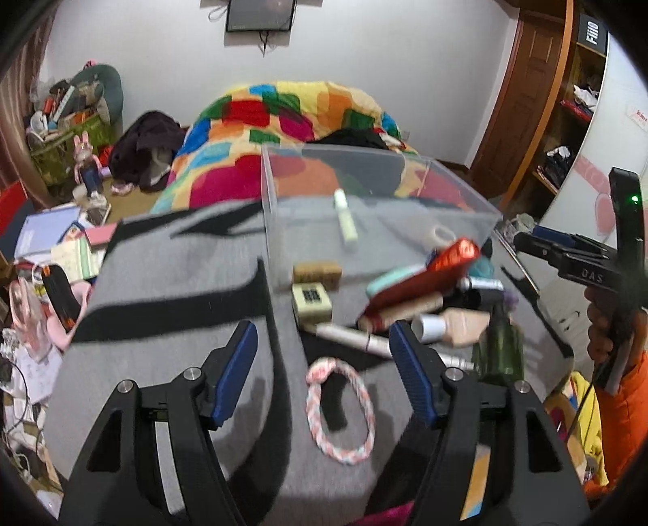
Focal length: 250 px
[INFO] closer one (the point at (311,410), the point at (378,325)): point at (311,410)
[INFO] foreground pick, the point at (295,233) vs the point at (290,280): point at (295,233)
[INFO] farther from lens, the point at (432,106) or the point at (508,325): point at (432,106)
[INFO] the point at (385,189) camera distance (centimeters): 35.3
